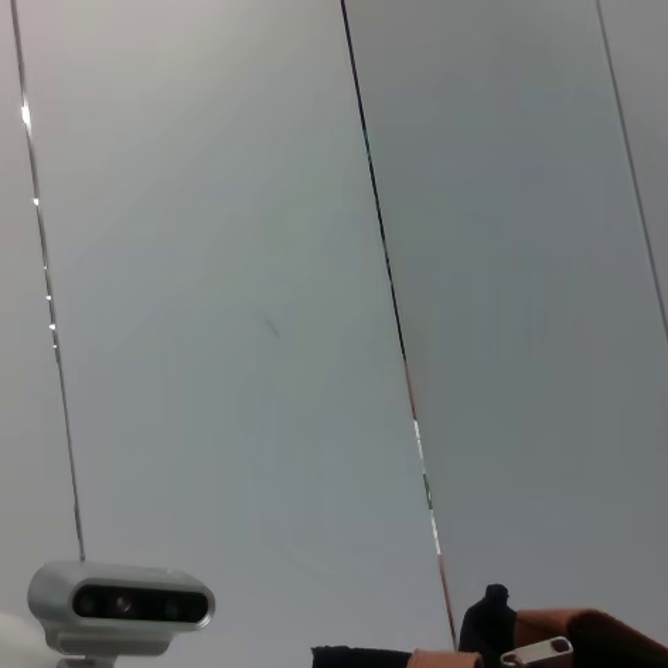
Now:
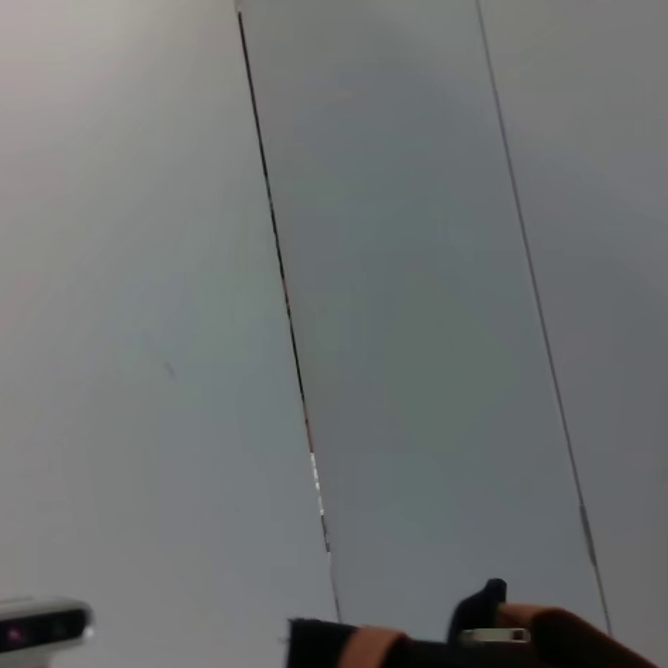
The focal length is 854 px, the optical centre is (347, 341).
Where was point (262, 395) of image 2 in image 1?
[364, 356]
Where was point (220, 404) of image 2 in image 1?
[323, 364]
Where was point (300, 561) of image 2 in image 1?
[403, 518]
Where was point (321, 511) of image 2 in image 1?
[424, 471]
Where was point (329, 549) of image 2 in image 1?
[432, 509]
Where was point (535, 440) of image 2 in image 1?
[646, 401]
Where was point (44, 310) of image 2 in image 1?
[156, 274]
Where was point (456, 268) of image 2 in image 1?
[563, 226]
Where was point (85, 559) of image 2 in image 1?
[199, 512]
